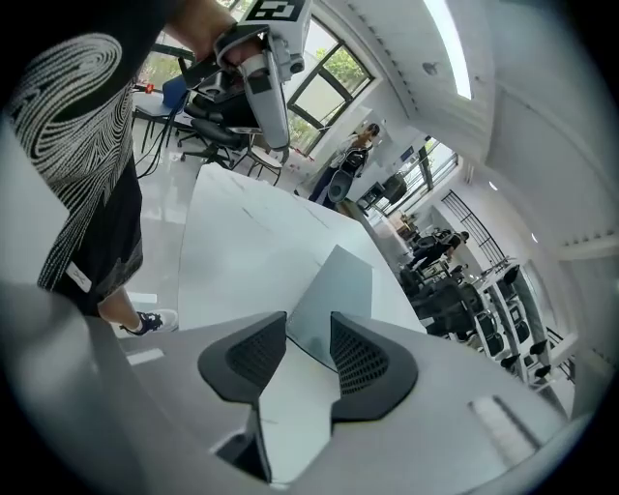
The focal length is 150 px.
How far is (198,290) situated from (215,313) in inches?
1.28

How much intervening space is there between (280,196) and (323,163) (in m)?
2.508

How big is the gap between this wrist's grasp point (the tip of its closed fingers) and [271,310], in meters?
0.094

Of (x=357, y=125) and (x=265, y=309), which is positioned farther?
(x=357, y=125)

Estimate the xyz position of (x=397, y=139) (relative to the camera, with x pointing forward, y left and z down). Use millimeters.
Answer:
(2817, -2163, -2541)

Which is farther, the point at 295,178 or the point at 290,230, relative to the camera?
the point at 295,178

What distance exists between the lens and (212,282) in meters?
0.153

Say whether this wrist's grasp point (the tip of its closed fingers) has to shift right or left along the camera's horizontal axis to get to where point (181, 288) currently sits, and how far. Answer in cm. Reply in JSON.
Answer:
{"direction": "left", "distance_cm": 13.4}

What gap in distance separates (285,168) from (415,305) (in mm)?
2879

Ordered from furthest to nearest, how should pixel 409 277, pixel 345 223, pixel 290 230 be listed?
pixel 409 277, pixel 345 223, pixel 290 230

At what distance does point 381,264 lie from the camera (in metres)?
0.568

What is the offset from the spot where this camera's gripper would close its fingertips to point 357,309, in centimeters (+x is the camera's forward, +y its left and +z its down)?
(5.8, -6.5, 2.9)

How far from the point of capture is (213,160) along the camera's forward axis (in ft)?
4.296

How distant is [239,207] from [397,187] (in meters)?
4.562

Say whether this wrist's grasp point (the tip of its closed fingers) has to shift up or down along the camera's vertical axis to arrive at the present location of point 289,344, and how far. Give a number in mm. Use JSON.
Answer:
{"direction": "down", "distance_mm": 78}

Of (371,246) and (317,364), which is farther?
(371,246)

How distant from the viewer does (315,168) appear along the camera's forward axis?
2620mm

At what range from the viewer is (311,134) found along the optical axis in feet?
8.601

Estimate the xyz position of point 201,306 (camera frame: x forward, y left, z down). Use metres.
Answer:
(0.130, 0.118, 0.070)

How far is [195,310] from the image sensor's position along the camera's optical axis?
12.3cm

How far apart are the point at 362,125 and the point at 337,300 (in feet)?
9.437

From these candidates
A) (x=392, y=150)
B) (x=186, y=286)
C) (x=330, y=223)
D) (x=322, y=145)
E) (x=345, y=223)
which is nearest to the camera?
(x=186, y=286)

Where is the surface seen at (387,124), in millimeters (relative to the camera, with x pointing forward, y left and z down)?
(2430, -1686, -2590)

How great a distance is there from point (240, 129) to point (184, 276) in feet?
0.642

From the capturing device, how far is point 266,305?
0.593 ft

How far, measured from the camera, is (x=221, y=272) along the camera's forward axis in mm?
169

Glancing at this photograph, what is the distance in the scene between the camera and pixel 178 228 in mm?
837
